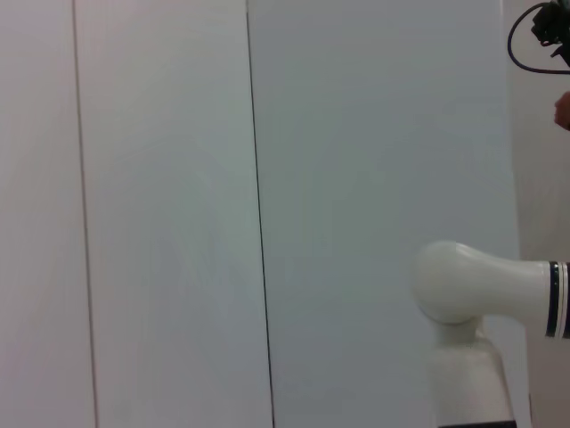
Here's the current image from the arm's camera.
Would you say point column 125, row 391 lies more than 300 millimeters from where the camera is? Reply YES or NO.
YES
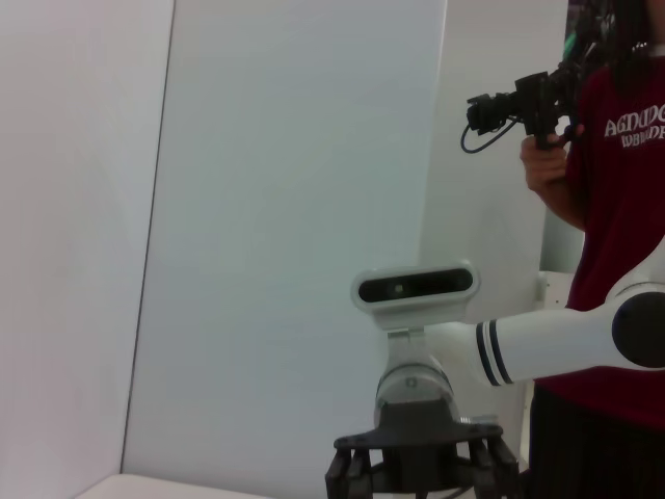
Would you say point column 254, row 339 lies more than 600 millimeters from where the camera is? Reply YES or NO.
YES
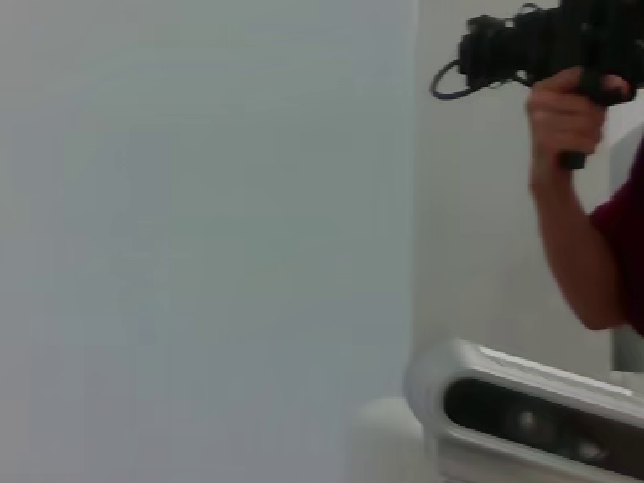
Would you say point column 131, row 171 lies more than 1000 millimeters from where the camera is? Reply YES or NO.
NO
